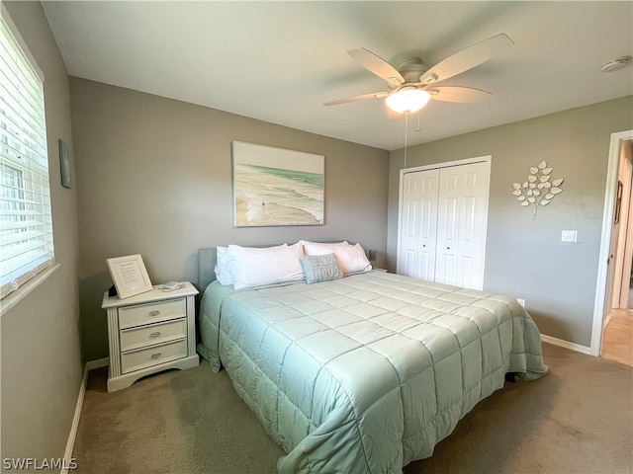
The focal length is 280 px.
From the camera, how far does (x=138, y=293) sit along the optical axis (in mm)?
2164

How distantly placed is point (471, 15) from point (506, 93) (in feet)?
3.88

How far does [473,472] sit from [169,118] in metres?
3.29

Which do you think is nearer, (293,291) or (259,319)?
(259,319)

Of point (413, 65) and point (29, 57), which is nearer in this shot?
point (29, 57)

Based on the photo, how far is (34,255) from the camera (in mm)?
1188

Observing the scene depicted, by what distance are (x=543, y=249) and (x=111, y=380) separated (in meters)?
4.06

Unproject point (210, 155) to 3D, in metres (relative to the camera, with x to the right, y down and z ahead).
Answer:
(-1.05, -0.81, 2.72)

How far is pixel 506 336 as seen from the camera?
189 centimetres

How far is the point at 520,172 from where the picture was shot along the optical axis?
3006mm

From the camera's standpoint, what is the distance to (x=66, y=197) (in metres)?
1.80

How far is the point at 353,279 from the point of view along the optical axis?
9.12 feet

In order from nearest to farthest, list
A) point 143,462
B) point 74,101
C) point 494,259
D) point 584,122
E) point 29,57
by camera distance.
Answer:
point 29,57, point 143,462, point 74,101, point 584,122, point 494,259

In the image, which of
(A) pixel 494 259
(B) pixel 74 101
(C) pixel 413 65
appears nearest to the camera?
(C) pixel 413 65

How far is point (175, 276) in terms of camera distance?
2582mm

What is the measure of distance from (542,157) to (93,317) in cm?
447

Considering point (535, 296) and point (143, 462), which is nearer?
point (143, 462)

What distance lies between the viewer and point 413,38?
1.61 m

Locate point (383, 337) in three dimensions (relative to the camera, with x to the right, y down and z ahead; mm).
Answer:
(352, 529, 1450)

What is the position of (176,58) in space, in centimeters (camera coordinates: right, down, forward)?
(-94, -120, 185)

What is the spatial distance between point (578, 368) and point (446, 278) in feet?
5.01

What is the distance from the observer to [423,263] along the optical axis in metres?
3.95

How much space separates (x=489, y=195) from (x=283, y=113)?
254 cm
